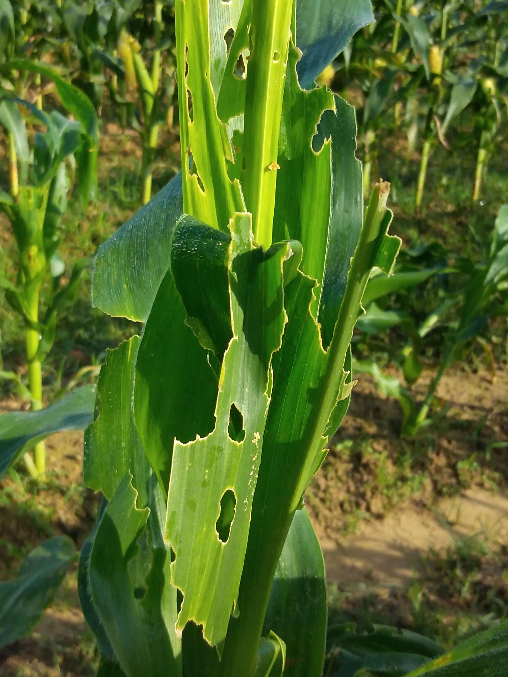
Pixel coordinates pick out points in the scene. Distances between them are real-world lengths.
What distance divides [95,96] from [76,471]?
209cm

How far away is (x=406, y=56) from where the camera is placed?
4.04m

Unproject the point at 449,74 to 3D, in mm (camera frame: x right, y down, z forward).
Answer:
(930, -1259, 3871)

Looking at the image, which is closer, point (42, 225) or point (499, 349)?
point (42, 225)

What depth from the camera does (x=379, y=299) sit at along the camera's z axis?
9.80ft

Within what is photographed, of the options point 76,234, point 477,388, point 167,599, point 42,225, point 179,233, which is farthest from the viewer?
point 76,234

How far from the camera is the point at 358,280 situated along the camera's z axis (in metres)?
0.62

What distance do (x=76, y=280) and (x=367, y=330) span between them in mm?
798

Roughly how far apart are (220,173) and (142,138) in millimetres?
2593

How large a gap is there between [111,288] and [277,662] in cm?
42

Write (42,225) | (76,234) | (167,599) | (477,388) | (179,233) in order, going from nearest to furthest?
(179,233)
(167,599)
(42,225)
(477,388)
(76,234)

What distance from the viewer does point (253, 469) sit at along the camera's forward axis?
27.9 inches

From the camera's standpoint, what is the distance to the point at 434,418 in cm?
254

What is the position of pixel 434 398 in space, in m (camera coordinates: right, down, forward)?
(0.58, 0.19, 2.66)

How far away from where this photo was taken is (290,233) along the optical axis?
0.78m

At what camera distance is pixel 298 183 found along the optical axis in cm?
76

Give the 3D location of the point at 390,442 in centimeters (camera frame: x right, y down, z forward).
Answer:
(41, 31, 252)

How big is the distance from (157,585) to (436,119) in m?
3.48

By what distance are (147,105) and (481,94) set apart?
1649 millimetres

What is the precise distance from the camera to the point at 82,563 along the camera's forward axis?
1025 mm

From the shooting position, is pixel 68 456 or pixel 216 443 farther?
pixel 68 456

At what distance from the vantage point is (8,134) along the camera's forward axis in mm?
3651

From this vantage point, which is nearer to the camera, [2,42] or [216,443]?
[216,443]
